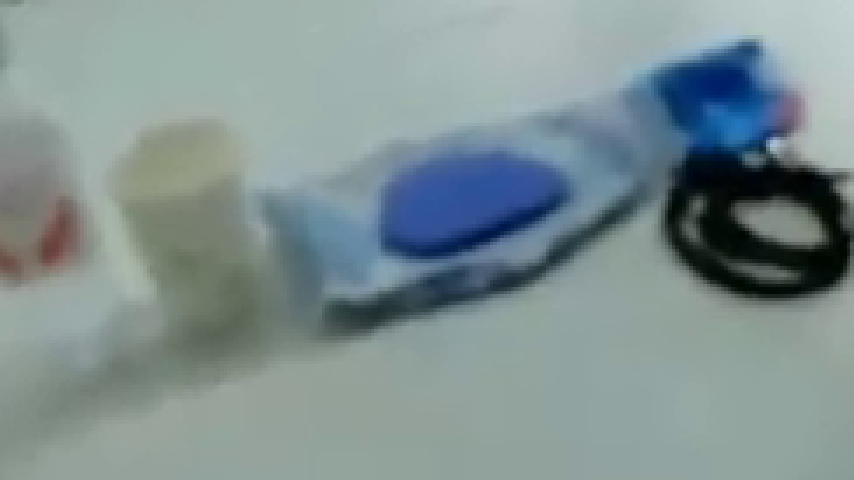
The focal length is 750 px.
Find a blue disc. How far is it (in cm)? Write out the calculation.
Location: (453, 204)
Edges: (382, 213), (570, 192)
Size in the image = √((570 - 382)² + (213 - 192)²) = 189 px
Real size ≈ 10.4 cm
Distance = focal length × real size / size in the image = 750 × 10.4 / 189 = 41.3 cm
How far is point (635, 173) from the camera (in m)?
0.417
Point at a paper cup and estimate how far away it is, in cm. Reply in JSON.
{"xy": [180, 180], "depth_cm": 30.5}
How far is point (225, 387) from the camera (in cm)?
31.1
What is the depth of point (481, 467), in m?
0.273
